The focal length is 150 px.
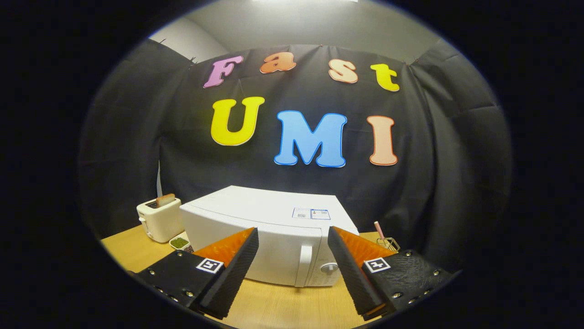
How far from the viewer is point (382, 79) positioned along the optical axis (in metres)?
0.662

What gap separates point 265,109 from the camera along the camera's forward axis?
70.8 cm

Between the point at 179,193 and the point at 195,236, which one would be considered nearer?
the point at 195,236

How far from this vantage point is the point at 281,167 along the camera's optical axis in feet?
2.295

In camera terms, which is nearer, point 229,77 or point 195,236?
point 195,236

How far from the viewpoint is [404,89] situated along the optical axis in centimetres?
62.8

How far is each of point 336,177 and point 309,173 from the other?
12.9 centimetres

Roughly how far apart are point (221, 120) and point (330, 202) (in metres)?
0.736

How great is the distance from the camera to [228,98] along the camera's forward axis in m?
0.720

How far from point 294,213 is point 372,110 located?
0.718m

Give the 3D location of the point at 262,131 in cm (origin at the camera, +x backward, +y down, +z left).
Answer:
(-70.5, -21.9, 16.7)

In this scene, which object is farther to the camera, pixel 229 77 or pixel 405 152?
pixel 229 77

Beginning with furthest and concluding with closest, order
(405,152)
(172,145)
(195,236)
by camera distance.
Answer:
(172,145) > (405,152) > (195,236)

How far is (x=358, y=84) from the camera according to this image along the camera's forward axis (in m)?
0.672

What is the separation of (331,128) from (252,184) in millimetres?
494

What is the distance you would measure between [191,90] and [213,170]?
722mm

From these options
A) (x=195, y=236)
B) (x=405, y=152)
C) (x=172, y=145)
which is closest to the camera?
(x=195, y=236)

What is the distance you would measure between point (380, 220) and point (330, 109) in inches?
27.49

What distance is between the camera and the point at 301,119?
2.257 feet

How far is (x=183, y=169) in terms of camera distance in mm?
723

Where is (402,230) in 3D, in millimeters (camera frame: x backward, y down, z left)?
(-565, 354, -545)

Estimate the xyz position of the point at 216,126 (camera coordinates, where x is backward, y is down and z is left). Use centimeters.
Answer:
(-71.8, -28.0, 44.8)

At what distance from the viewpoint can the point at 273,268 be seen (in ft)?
0.805
